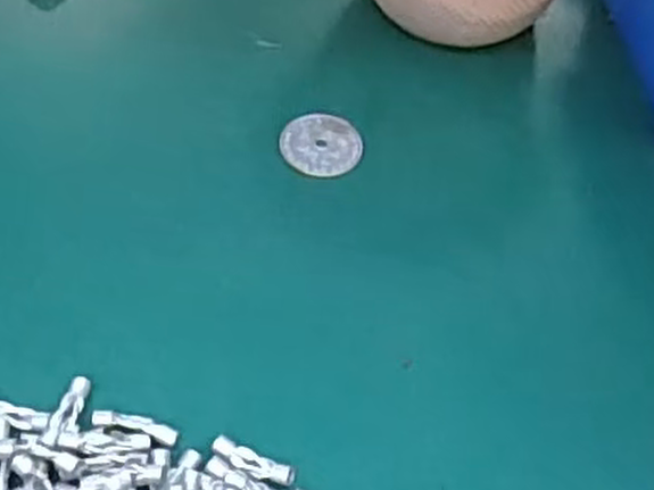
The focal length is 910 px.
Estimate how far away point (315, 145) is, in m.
0.474
